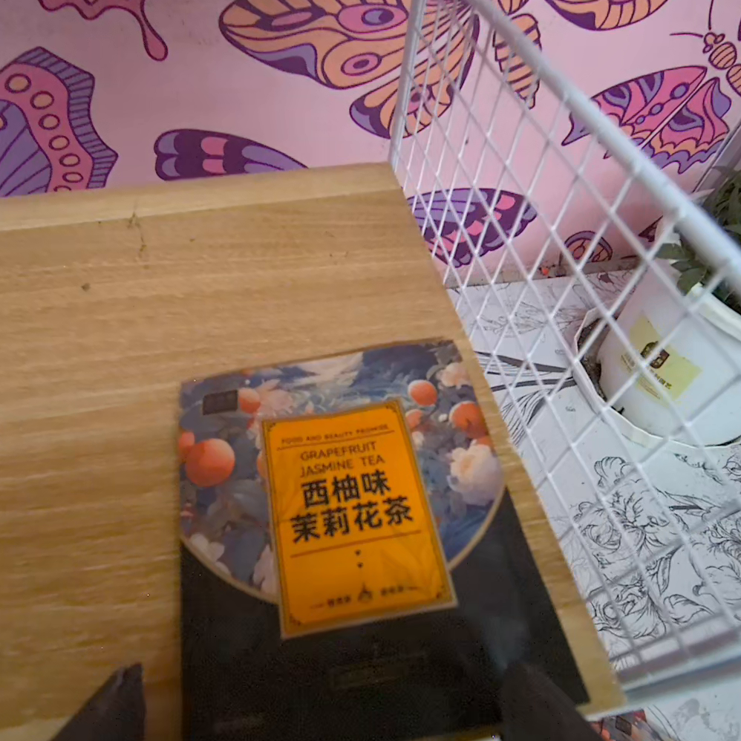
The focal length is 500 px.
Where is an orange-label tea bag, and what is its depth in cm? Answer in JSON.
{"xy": [353, 526], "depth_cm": 11.7}
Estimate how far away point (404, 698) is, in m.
0.098
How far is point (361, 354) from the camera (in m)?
0.147
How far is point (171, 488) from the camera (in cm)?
12.5
